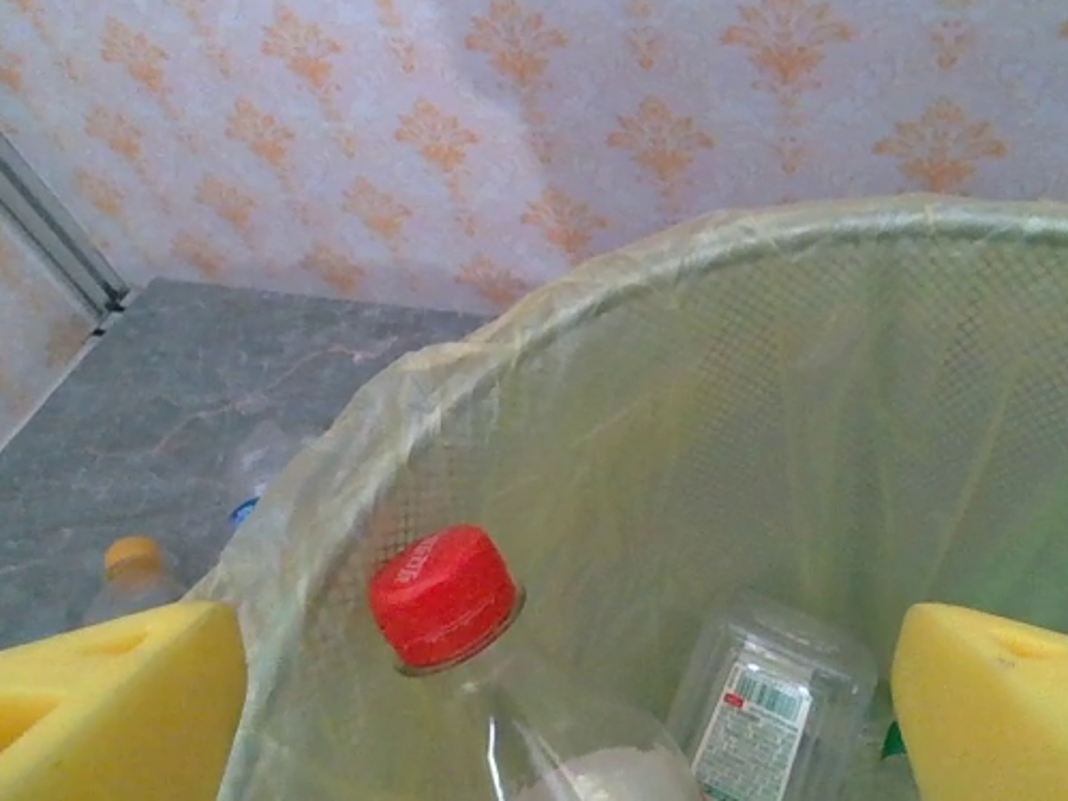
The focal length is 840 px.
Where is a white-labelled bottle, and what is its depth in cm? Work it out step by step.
Pixel: (754, 731)
Edge pixels: (675, 698), (849, 758)
Apparent size = √((849 - 675)² + (758 - 698)²) = 184 px
True size ≈ 5.7 cm
Depth = focal length × true size / apparent size = 840 × 5.7 / 184 = 26.0 cm
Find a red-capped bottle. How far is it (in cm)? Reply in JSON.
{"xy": [444, 596], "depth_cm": 17.3}
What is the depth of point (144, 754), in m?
0.074
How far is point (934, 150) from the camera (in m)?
0.407
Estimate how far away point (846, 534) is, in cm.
29.0
